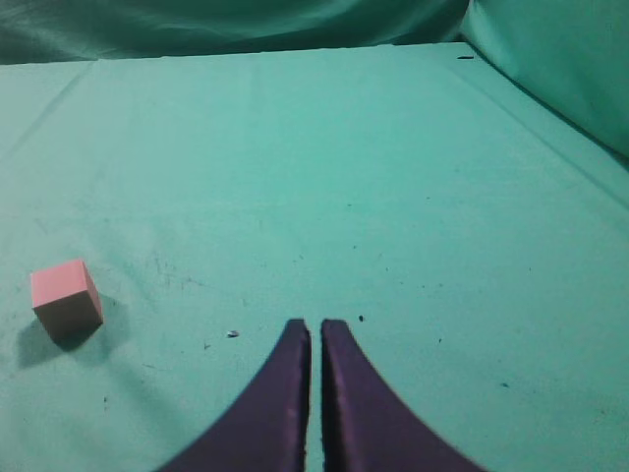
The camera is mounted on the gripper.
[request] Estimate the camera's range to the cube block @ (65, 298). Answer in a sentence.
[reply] It's 279 mm away.
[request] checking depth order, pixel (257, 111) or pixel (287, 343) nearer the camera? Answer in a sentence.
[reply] That's pixel (287, 343).
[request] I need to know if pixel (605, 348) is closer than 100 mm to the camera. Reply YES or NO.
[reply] NO
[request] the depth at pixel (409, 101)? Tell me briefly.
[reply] Somewhere near 517 mm.
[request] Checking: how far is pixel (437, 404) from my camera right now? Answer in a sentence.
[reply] I'd estimate 245 mm.
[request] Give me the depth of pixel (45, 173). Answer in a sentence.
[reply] The camera is 446 mm from pixel (45, 173).
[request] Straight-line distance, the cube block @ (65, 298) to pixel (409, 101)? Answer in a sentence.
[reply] I get 381 mm.
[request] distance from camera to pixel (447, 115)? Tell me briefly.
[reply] Estimated at 488 mm.
